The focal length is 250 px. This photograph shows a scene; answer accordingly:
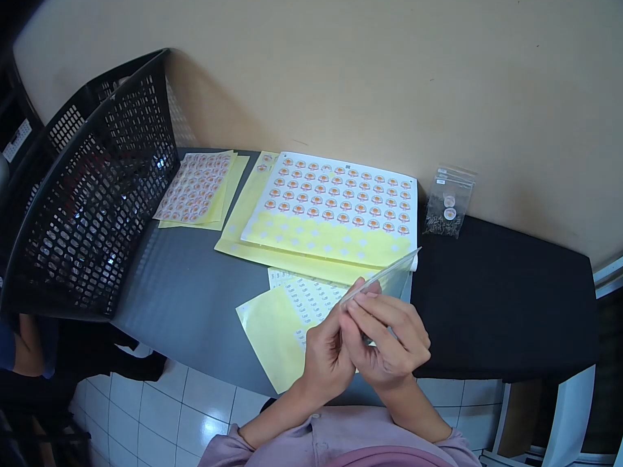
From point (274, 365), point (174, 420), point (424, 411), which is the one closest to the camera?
point (424, 411)

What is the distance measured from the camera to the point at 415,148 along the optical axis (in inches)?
20.45

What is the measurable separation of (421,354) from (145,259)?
55.1cm

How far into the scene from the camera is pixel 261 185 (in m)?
0.539

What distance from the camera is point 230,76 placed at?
0.419 metres

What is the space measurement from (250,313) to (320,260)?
6.11 inches

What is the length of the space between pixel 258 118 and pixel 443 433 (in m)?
0.673

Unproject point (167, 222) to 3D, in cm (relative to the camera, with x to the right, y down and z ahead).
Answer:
(-33.2, -2.8, 51.0)

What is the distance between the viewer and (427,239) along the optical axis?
551 mm

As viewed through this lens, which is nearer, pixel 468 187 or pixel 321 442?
pixel 321 442

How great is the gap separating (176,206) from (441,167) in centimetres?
61.0

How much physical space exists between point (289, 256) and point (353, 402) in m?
0.275

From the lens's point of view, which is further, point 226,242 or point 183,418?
point 183,418

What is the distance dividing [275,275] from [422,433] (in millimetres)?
349

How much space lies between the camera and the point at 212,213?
0.513 m

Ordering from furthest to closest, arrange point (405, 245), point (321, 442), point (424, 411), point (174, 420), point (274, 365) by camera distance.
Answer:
point (174, 420), point (405, 245), point (274, 365), point (424, 411), point (321, 442)

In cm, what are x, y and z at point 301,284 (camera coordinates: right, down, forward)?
(-1.9, 8.8, 43.4)

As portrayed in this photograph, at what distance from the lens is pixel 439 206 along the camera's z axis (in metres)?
0.522

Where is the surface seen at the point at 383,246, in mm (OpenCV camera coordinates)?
(131, 23, 447)

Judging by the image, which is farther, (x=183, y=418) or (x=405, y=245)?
(x=183, y=418)

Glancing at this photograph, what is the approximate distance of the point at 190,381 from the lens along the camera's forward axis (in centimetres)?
111.5

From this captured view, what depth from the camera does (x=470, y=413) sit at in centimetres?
92.6

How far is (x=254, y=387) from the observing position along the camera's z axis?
351mm
